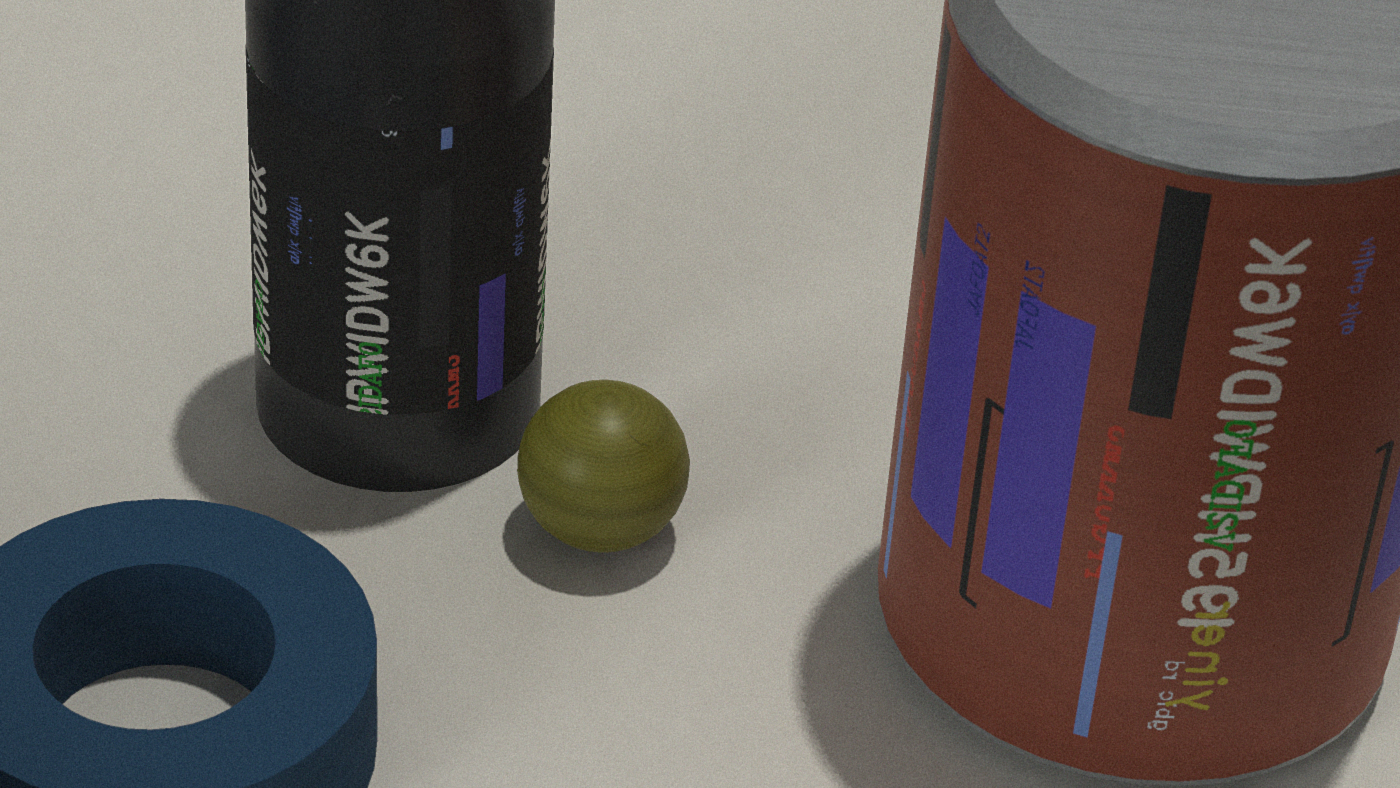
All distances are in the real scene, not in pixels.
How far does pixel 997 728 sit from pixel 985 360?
2.33 inches

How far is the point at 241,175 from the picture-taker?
0.596 m

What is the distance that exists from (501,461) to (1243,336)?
13.9cm

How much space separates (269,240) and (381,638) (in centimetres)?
5.9

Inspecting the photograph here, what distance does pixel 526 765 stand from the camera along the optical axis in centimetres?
49.5

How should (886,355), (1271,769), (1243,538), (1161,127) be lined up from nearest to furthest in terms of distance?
(1161,127)
(1243,538)
(1271,769)
(886,355)

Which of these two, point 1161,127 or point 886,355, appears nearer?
point 1161,127

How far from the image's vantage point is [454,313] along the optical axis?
51.8 cm

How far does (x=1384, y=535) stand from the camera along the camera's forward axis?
0.478 meters

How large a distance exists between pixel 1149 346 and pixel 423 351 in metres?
0.121

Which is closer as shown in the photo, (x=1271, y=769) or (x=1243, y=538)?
(x=1243, y=538)

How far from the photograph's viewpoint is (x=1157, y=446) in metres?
0.456

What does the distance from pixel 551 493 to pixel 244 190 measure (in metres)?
0.105

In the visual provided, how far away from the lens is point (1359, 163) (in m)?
0.430

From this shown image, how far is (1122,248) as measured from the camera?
0.440 metres

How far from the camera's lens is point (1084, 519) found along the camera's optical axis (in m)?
0.467

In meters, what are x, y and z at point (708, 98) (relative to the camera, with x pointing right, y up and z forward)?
(0.001, 0.051, 0.621)

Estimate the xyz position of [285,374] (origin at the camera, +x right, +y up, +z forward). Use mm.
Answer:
(-61, 3, 532)

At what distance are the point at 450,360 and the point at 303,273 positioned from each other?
0.025 meters

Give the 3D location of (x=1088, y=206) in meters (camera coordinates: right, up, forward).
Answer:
(0.047, 0.023, 0.439)

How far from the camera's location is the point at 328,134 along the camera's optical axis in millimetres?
498

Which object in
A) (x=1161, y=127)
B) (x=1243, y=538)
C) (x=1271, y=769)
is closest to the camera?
(x=1161, y=127)

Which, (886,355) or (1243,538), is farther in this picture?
(886,355)
